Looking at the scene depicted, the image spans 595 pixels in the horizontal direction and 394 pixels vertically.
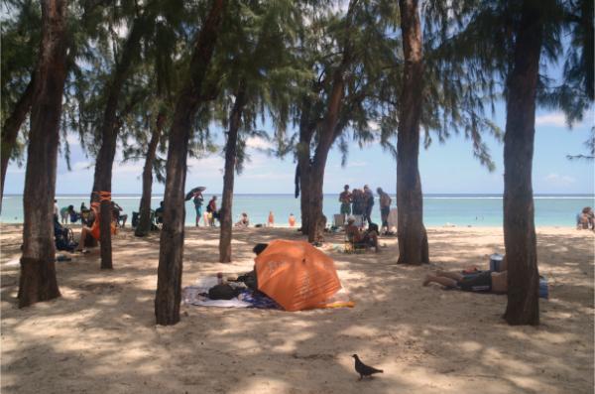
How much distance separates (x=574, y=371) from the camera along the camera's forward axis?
3977 mm

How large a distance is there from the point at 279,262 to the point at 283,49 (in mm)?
3828

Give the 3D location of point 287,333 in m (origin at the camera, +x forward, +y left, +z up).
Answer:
(5.09, 0.12, -1.53)

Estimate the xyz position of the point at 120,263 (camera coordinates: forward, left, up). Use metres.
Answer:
(9.20, 3.57, -1.34)

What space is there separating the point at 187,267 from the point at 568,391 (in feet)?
22.7

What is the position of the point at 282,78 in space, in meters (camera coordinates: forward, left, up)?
(9.01, 0.30, 2.33)

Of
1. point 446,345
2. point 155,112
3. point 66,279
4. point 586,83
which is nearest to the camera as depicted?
point 446,345

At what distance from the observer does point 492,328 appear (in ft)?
17.1

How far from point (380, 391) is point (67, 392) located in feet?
8.06

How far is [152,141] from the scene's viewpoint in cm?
1447

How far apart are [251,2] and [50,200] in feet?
14.9

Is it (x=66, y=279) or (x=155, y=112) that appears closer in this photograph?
(x=66, y=279)

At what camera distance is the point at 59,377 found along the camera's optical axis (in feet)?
12.6

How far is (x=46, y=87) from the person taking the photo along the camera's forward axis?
246 inches

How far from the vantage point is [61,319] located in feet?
18.1

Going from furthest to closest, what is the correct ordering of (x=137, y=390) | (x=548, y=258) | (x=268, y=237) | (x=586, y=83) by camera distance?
(x=268, y=237)
(x=548, y=258)
(x=586, y=83)
(x=137, y=390)

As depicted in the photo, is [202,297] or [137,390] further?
[202,297]

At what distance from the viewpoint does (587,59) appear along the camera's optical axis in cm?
591

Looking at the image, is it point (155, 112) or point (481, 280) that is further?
point (155, 112)

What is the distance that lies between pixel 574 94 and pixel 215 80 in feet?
18.2

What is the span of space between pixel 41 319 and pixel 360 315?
3.94 m

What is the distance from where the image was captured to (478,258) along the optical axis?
10.2 m

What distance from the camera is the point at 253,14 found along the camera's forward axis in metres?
7.61
